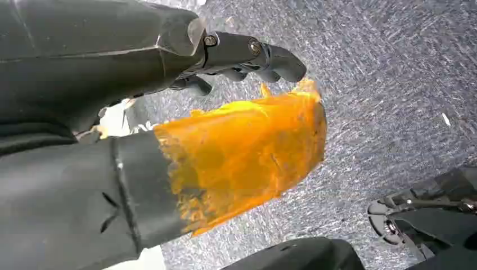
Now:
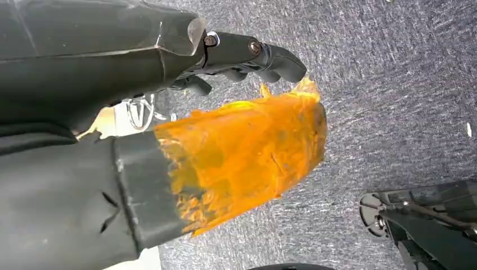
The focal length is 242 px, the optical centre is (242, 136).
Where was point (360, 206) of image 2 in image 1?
[369, 216]
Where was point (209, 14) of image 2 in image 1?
hidden
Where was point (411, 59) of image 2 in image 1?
[377, 68]
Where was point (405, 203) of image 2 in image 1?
[409, 201]
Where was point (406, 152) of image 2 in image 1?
[397, 152]
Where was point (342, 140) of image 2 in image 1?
[335, 154]
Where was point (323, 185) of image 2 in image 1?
[328, 203]
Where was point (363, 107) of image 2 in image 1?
[347, 119]
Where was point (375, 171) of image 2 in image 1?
[374, 178]
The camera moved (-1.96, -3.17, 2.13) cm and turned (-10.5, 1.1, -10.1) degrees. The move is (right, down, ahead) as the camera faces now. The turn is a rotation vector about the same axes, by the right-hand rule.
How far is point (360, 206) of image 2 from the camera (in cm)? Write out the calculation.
In image 1: (369, 216)
Lens distortion: small
Without the rotation = (369, 216) rotated by (10.5, -1.1, 10.1) degrees = (346, 188)
Disparity in y = 188 - 206 = -18 px
Pixels from centre = 188 - 136 = 52 px
Depth = (focal length * move down - pixels from centre * move ahead) / disparity = (242 * (-3.17) - 52 * 2.13) / (-18) = (-767.14 - 110.76) / (-18) = -877.9 / (-18) = 48.8 cm
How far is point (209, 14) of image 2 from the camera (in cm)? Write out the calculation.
In image 1: hidden, so can't triangulate
Depth by eye ~ 78.1 cm
